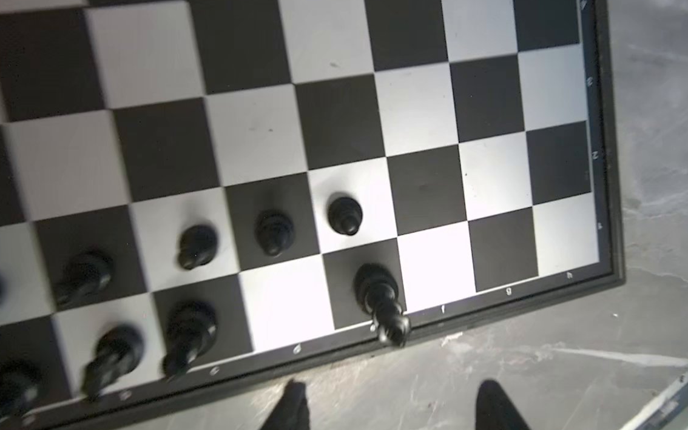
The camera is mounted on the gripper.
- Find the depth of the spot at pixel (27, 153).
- Around 17.1 centimeters.
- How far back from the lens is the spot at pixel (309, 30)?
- Its depth is about 17.1 centimeters.
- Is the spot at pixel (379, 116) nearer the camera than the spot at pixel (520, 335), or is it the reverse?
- The spot at pixel (379, 116), I think.
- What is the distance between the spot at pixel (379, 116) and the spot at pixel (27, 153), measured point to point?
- approx 13.7 centimeters
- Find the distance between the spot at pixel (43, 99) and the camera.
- About 16.8 centimeters from the camera.
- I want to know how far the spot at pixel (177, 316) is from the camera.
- 18.4 centimeters, roughly.
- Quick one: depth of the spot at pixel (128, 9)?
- 16.4 centimeters, roughly.
